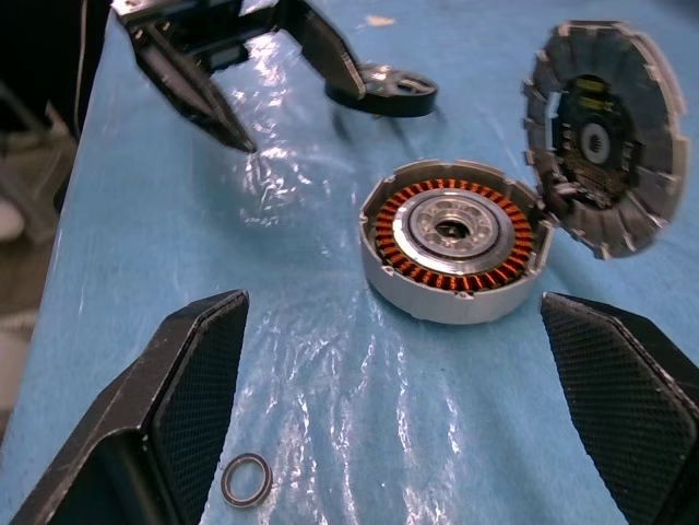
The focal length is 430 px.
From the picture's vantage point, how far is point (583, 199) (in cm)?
17.7

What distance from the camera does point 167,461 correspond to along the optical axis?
6.2 centimetres

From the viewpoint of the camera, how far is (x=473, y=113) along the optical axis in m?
0.317

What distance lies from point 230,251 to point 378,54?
0.241 meters

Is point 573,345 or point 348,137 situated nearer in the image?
point 573,345

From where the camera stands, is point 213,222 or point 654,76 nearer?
point 654,76

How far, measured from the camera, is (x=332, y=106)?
326 millimetres

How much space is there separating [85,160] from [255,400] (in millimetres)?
229

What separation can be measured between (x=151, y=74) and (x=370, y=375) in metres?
0.170

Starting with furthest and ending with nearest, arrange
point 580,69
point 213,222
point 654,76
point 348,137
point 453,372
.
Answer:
1. point 348,137
2. point 213,222
3. point 453,372
4. point 580,69
5. point 654,76

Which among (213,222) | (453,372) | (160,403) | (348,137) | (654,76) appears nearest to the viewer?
(160,403)

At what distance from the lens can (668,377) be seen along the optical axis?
6.5 centimetres

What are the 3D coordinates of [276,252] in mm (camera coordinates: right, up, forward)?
(-36, 8, 239)

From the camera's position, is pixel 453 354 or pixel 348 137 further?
pixel 348 137

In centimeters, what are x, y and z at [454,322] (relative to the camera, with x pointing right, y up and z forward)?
(5.1, -2.5, 19.6)

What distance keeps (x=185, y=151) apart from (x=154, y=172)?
2.6 centimetres

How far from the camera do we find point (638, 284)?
21.8 cm

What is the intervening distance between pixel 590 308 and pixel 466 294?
9.7 centimetres

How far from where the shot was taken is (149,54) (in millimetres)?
195

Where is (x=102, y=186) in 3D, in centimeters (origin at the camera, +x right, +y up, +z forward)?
(-15.9, 5.3, 28.4)

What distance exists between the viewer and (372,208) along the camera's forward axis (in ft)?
0.717

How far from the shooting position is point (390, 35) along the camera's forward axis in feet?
1.308

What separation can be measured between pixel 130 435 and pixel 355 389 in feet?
0.459
